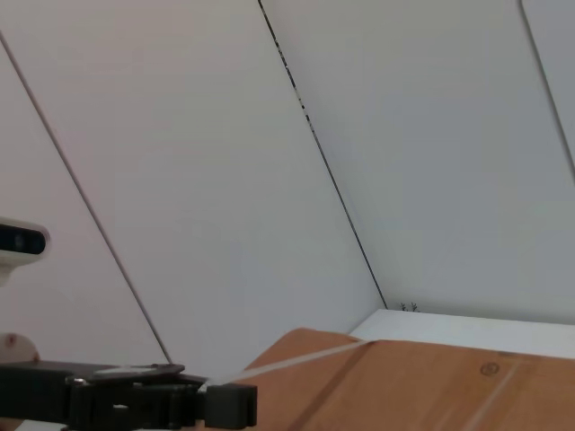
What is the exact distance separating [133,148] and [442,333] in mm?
543

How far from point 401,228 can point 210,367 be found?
1.225 ft

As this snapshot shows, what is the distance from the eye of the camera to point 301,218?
0.913m

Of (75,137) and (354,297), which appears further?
(354,297)

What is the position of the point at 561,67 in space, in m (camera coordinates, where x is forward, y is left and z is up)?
(0.601, -0.292, 0.163)

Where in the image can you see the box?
(430, 387)

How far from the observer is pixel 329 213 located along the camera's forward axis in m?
0.949

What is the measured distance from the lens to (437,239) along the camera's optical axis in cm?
85.2

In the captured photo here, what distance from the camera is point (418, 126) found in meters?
0.770

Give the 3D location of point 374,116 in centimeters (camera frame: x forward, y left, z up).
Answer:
(81.7, -12.1, 15.1)

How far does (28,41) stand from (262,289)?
472mm

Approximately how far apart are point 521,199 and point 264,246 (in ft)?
1.257

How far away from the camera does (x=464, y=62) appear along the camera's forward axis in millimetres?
675

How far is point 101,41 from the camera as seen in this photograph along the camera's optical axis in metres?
0.710

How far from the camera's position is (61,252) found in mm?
687

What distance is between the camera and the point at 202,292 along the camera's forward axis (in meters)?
0.807

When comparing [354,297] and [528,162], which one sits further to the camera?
[354,297]
